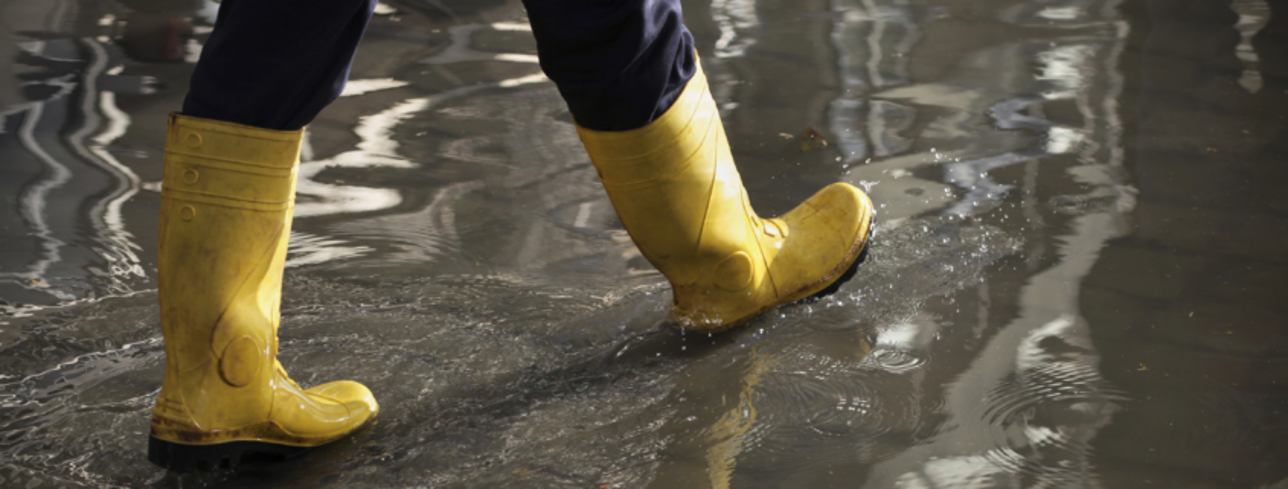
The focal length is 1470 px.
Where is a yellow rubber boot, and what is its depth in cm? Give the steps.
Position in the image: (233, 303)
Opposite edges: (215, 121), (246, 453)
Size in the image = √((246 − 215)² + (453 − 121)²) = 333 px
Real size ≈ 37.0 cm
Distance from the camera = focal length × real size / size in the image = 1470 × 37.0 / 333 = 163.3 cm
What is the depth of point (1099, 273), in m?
2.113
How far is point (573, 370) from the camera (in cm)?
189.3
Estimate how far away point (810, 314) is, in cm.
203.1
